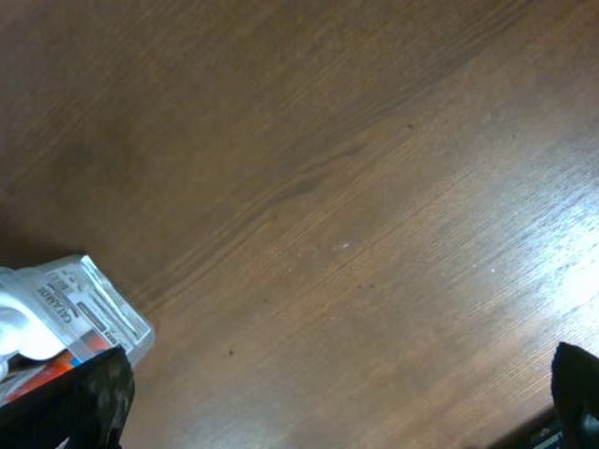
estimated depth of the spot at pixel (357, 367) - 39.1 cm
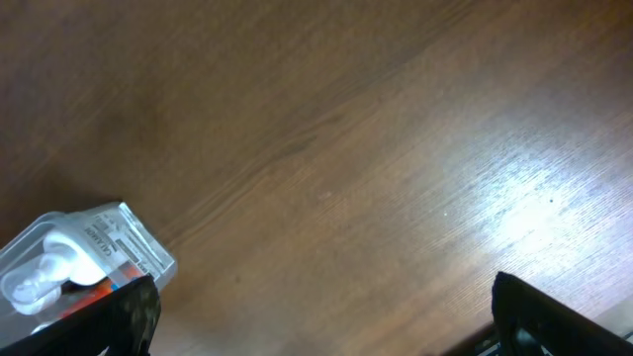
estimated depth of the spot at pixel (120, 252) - 32.0 cm
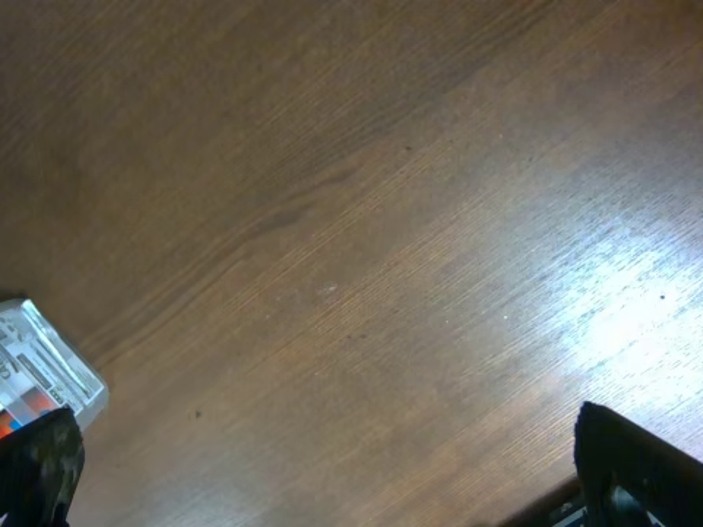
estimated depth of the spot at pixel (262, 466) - 39.8 cm
